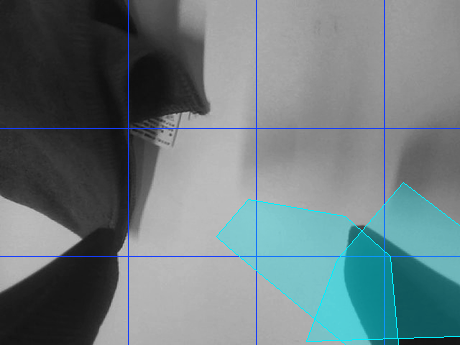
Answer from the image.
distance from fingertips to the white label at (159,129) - 4in
